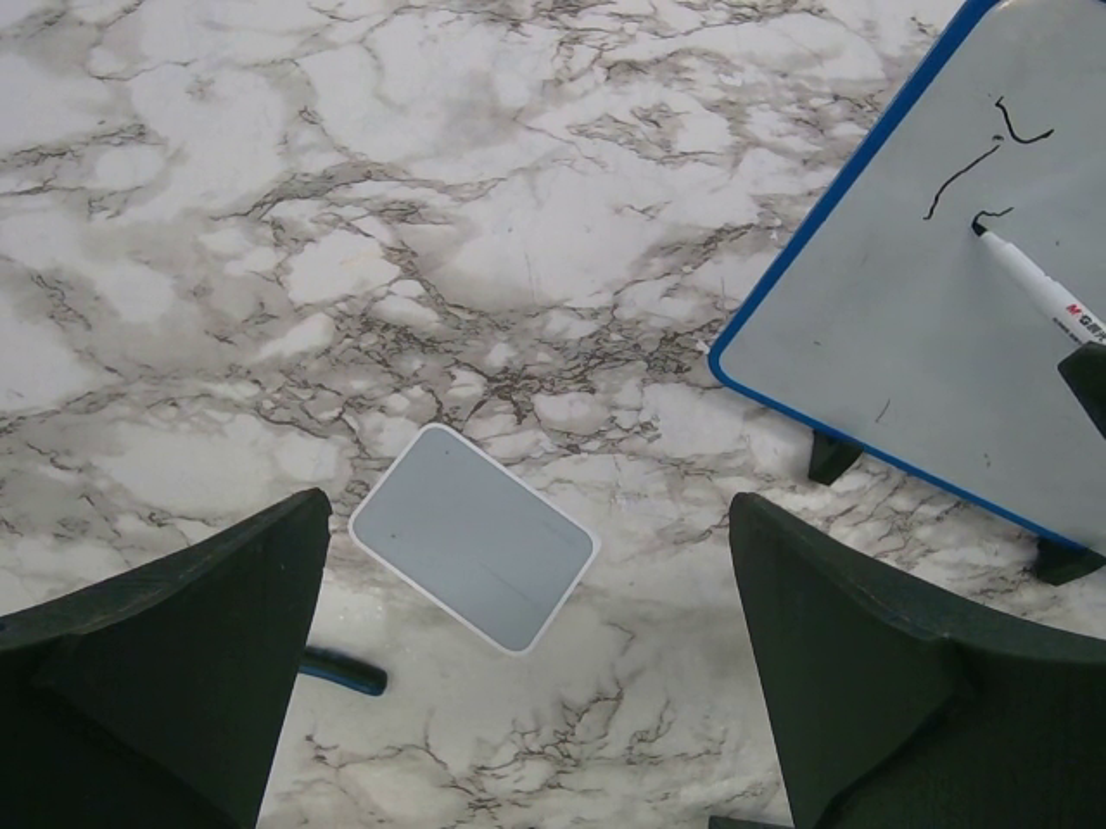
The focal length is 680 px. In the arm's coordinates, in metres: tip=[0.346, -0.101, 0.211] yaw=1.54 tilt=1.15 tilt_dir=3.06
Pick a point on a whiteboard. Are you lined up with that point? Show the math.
Whiteboard: pixel (885, 332)
Spot straight below the gripper: (498, 564)
Offset right in the image ≈ 0.161 m
Offset up in the image ≈ 0.094 m
Image right, in the arm's axes = (cos(yaw), sin(yaw)) = (cos(1.54), sin(1.54)) = (0.031, 1.000)
Image up, in the arm's axes = (-sin(yaw), cos(yaw)) = (-1.000, 0.031)
Move = offset right × image right + offset up × image up = 0.161 × (0.031, 1.000) + 0.094 × (-1.000, 0.031) = (-0.089, 0.164) m
Goal = tip + move = (0.346, -0.101) + (-0.089, 0.164) = (0.257, 0.063) m
Distance to move = √((-0.089)² + 0.164²) = 0.187 m
Lined up (within 0.02 m)? 0.187 ≥ 0.02, so no
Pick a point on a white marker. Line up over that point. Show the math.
White marker: pixel (1055, 301)
Spot straight below the gripper: (498, 564)
Offset right in the image ≈ 0.170 m
Offset up in the image ≈ 0.073 m
Image right, in the arm's axes = (cos(yaw), sin(yaw)) = (cos(1.54), sin(1.54)) = (0.031, 1.000)
Image up, in the arm's axes = (-sin(yaw), cos(yaw)) = (-1.000, 0.031)
Move = offset right × image right + offset up × image up = 0.170 × (0.031, 1.000) + 0.073 × (-1.000, 0.031) = (-0.068, 0.172) m
Goal = tip + move = (0.346, -0.101) + (-0.068, 0.172) = (0.278, 0.071) m
Distance to move = √((-0.068)² + 0.172²) = 0.185 m
Lined up before the move (within 0.02 m)? 0.185 ≥ 0.02, so no
